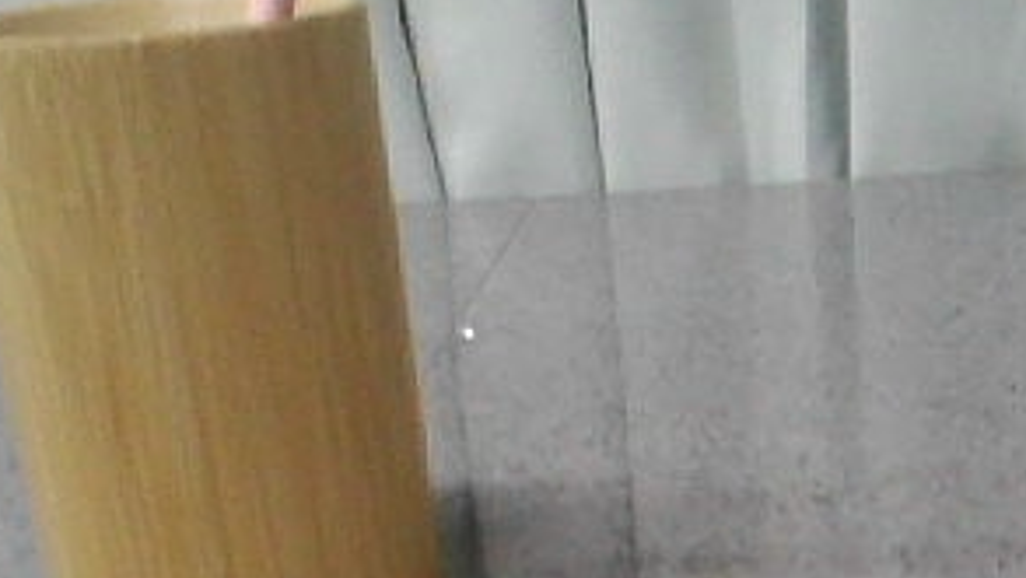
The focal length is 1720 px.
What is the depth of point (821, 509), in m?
0.422
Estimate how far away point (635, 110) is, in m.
0.743
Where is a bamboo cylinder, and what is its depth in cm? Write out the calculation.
Location: (176, 169)
Opposite edges: (1, 377), (403, 318)
Apparent size = sqrt((403 - 1)^2 + (377 - 318)^2) = 406 px
Actual size ≈ 7.7 cm
Depth = focal length * actual size / apparent size = 1720 * 7.7 / 406 = 32.6 cm
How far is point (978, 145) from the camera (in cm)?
74.3
